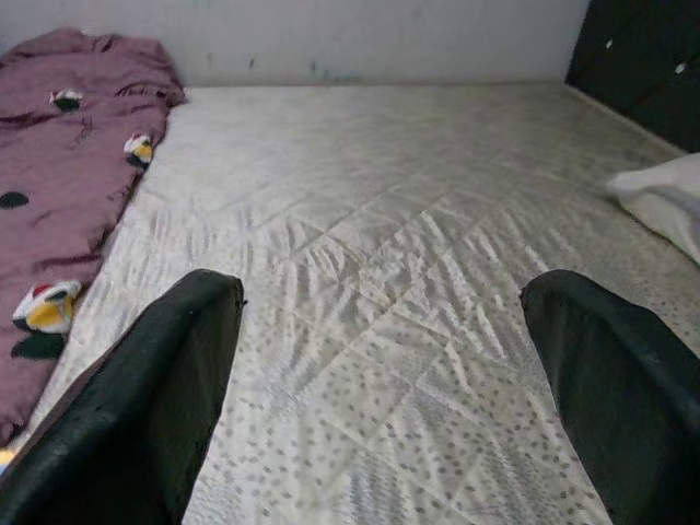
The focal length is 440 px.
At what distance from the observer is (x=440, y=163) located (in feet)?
3.205

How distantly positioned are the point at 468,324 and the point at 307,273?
243 millimetres

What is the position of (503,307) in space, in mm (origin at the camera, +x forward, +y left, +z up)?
(625, -215, -71)

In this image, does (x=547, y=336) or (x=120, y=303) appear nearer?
(x=547, y=336)

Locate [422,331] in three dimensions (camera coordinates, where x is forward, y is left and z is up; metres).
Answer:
(0.585, -0.095, -0.098)

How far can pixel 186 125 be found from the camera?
3.592 ft

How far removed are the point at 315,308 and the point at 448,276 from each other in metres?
0.212

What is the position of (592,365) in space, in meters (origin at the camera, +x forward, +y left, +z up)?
(0.079, -0.043, -0.019)

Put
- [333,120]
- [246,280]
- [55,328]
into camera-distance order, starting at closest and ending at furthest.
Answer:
[55,328] → [246,280] → [333,120]

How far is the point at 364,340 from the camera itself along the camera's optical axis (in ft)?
1.872

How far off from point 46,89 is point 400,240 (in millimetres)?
938

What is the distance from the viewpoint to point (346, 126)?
1126 millimetres

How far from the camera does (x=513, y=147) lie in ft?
3.481

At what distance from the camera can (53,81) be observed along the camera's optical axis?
42.28 inches

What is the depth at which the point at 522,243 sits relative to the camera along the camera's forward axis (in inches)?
29.64

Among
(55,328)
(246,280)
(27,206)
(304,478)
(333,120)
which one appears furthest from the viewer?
(333,120)

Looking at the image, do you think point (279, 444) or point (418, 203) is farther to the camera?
point (418, 203)

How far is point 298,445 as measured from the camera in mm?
458

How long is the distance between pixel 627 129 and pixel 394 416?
1.100 metres

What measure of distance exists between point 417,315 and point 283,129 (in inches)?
26.56

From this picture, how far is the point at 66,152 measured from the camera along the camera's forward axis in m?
0.908

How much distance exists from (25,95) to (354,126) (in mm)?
770

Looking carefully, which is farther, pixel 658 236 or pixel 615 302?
pixel 658 236
